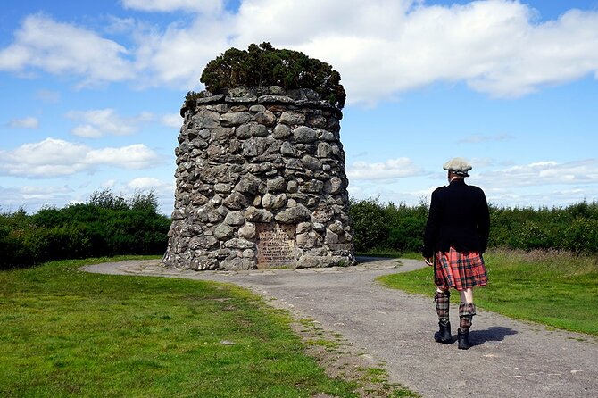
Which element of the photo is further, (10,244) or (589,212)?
(589,212)

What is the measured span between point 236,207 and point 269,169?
173 centimetres

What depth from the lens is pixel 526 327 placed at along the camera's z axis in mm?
9516

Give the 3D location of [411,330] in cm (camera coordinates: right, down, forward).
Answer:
(166, 194, 912)

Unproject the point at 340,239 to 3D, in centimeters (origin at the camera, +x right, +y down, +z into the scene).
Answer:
(149, 146, 2225)

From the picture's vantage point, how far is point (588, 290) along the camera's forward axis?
14.9 metres

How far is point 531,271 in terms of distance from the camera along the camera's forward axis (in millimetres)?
19344

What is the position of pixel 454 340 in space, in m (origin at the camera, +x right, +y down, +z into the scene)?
(2.07, 1.88, 8.25)

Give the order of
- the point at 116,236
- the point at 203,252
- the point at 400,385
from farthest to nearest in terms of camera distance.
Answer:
the point at 116,236 → the point at 203,252 → the point at 400,385

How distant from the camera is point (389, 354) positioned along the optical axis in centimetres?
745

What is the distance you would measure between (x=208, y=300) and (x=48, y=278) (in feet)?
24.5

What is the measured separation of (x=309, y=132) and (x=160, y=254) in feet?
40.2

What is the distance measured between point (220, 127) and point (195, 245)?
14.0 ft

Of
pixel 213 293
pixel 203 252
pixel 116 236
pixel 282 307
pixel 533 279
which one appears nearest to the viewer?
pixel 282 307

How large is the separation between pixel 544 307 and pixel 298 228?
34.2 feet

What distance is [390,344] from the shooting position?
8078 mm

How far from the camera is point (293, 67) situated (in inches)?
874

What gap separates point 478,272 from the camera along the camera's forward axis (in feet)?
25.6

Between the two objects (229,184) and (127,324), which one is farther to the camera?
(229,184)

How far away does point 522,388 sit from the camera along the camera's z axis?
591cm

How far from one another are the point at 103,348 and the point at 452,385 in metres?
4.55

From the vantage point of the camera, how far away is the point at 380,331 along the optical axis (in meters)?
9.11

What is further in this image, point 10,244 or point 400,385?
point 10,244
